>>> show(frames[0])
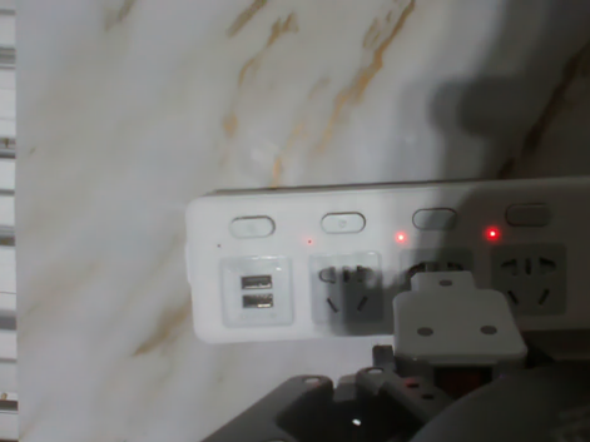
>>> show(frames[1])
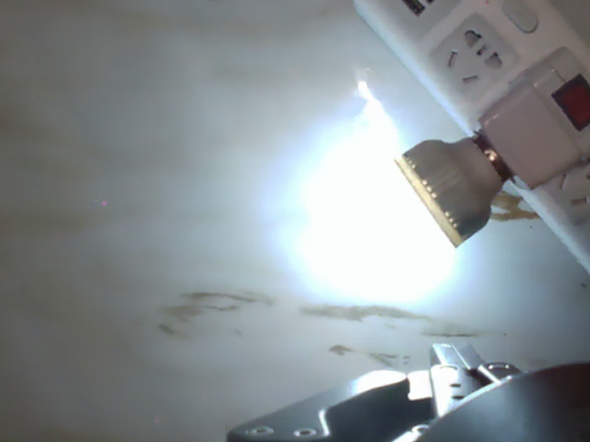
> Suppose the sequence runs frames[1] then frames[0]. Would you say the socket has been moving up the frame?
No.
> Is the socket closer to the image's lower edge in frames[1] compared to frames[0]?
No.
